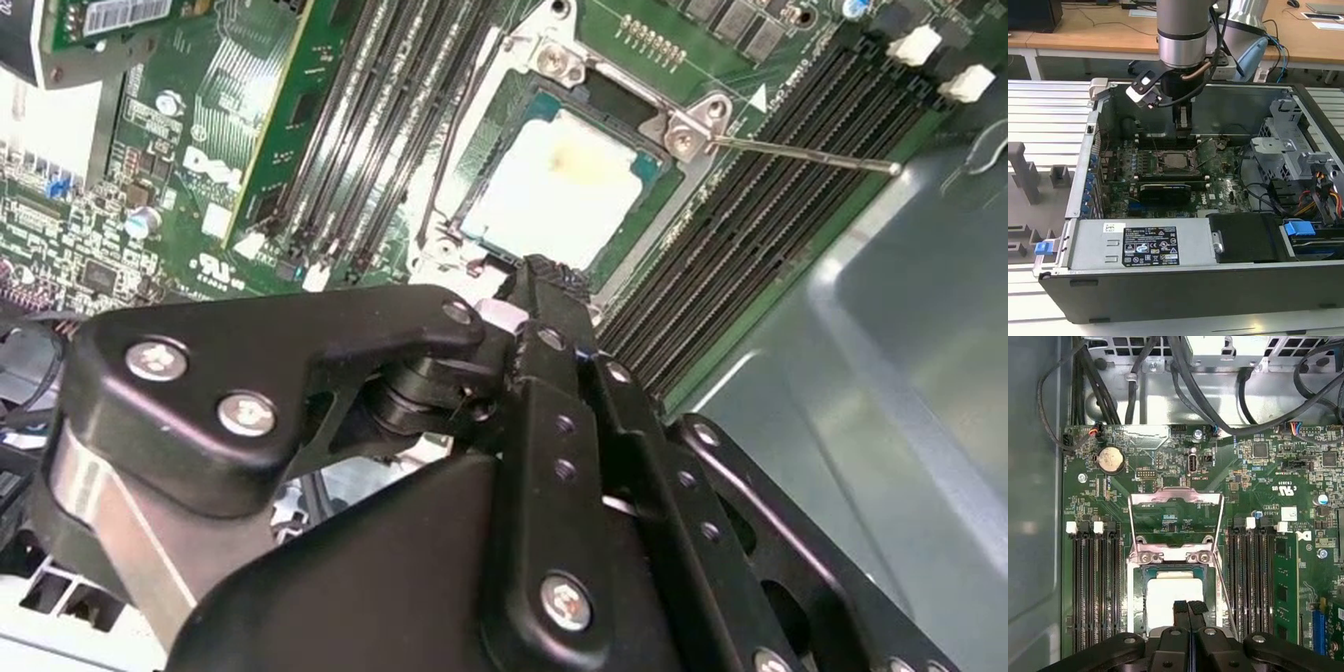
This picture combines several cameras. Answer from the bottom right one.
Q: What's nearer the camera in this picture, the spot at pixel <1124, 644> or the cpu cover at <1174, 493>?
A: spot at pixel <1124, 644>
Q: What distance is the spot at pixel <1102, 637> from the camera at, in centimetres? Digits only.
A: 21.6
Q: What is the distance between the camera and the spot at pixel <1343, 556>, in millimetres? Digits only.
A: 224
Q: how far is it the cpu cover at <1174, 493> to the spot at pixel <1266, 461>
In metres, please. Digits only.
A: 0.099
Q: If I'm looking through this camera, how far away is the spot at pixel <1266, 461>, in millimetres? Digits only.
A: 232
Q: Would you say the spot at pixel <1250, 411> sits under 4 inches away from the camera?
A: Nope
